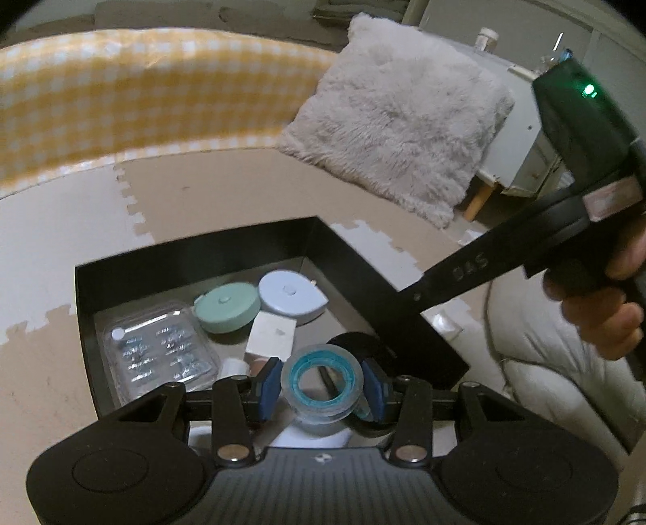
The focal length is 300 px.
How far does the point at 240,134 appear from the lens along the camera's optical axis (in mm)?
497

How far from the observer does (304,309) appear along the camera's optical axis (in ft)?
0.788

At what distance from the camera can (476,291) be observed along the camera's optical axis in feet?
1.275

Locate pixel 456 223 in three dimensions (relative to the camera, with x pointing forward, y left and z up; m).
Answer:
(0.573, -0.281, 0.149)

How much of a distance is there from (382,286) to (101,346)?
0.681 ft

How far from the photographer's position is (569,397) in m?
0.215

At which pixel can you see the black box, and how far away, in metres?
[194, 253], 0.203 metres

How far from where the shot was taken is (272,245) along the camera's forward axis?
0.246 meters

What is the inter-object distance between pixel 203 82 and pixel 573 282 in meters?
0.507

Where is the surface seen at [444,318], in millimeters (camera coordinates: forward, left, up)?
(311, -134, -27)

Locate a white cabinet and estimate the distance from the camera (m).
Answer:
(525, 162), 0.470 m

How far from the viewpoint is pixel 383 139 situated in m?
0.453

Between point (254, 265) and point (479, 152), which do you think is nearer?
point (254, 265)

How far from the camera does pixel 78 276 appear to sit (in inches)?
5.53

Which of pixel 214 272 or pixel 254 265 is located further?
pixel 254 265

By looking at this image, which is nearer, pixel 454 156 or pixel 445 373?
pixel 445 373

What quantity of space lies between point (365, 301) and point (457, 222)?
45.4 centimetres

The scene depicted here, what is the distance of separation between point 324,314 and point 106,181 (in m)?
0.359

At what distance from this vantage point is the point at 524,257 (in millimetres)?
98

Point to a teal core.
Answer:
(321,382)
